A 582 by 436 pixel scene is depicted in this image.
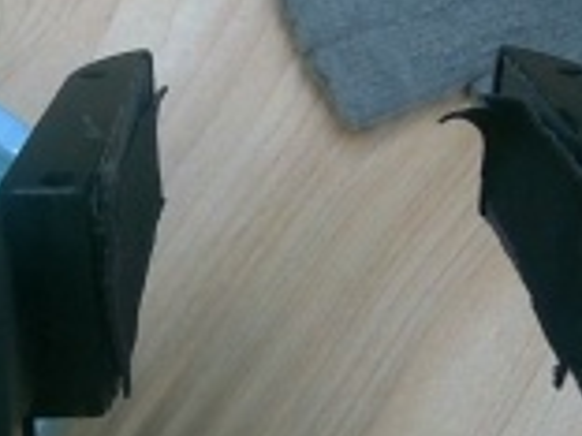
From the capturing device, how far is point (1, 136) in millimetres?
115

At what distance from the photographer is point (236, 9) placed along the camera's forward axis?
0.727ft

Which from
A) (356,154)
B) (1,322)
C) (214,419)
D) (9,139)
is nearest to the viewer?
(1,322)

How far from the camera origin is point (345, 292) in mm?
197

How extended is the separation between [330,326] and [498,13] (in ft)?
0.319

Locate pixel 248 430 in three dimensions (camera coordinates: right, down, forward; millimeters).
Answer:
(-10, 47, 185)

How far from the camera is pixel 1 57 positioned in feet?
0.697

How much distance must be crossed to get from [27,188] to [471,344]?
13.9cm

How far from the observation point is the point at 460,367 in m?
0.193

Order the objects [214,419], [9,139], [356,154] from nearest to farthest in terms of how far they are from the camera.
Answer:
1. [9,139]
2. [214,419]
3. [356,154]

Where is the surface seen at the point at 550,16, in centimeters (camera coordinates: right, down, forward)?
(7.1, -5.5, 22.0)

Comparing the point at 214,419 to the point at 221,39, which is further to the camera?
the point at 221,39

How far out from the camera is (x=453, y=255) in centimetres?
20.1

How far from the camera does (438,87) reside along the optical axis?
0.213 meters

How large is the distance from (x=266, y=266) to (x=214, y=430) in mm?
39

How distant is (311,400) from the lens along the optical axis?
0.617 ft

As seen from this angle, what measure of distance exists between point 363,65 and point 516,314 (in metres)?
0.074

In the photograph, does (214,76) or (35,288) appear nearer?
(35,288)

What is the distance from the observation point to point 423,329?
0.639 feet

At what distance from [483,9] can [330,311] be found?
0.093m

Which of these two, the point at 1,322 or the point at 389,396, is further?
the point at 389,396

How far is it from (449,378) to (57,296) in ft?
0.425

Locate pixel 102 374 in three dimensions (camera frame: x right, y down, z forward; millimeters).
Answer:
(-19, 16, 84)
